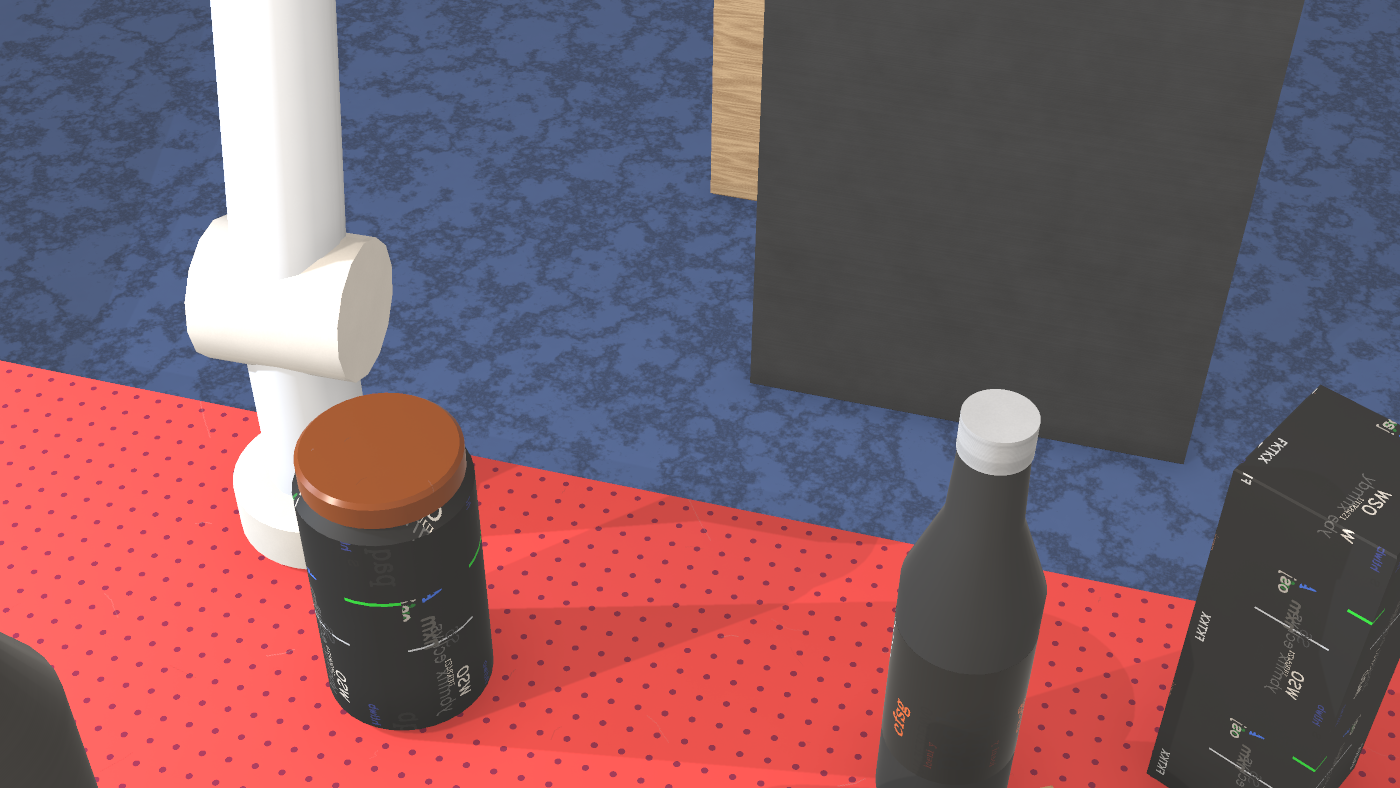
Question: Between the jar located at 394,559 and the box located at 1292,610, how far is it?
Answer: ~37.0 centimeters

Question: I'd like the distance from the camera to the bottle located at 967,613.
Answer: ~73.0 centimeters

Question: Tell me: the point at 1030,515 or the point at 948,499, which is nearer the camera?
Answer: the point at 948,499

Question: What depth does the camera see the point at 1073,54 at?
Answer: ~193.1 centimeters

